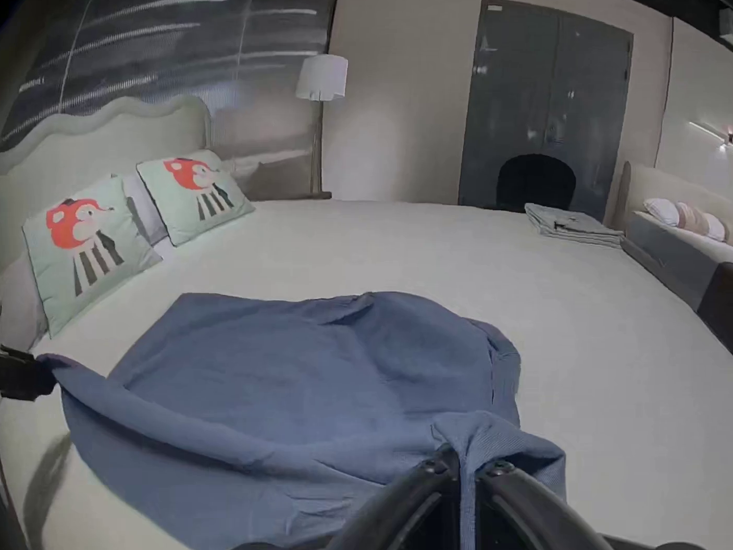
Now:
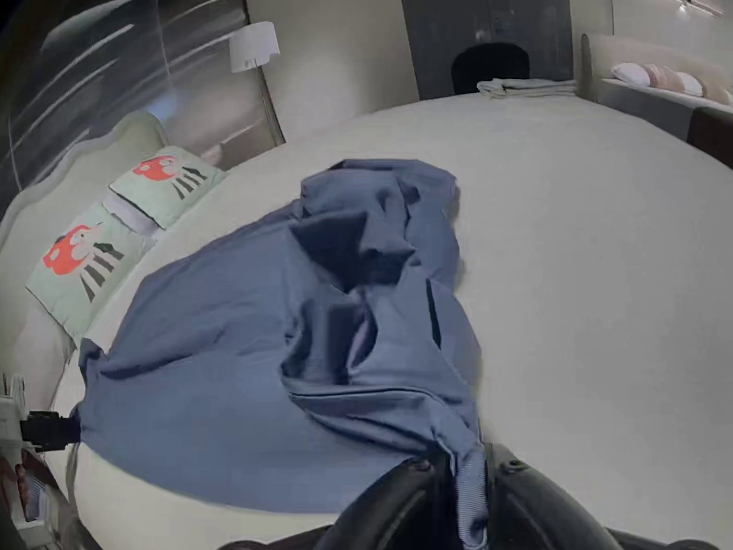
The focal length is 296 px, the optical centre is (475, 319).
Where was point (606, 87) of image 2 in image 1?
[636, 220]
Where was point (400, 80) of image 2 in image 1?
[445, 159]
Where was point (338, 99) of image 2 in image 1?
[383, 161]
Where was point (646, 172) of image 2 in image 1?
[699, 427]
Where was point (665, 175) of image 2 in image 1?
[714, 430]
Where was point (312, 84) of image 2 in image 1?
[364, 136]
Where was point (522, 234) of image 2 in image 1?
hidden
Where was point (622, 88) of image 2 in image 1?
[652, 225]
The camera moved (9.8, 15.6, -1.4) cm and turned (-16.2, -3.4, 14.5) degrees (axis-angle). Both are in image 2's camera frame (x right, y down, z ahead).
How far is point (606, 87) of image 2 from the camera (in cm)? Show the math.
Same point in image 1: (636, 220)
Lens distortion: too large to triangulate
Estimated depth ≈ 184.1 cm
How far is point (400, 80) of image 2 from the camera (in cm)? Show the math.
Same point in image 1: (445, 159)
Lens distortion: too large to triangulate
Estimated depth ≈ 199.0 cm
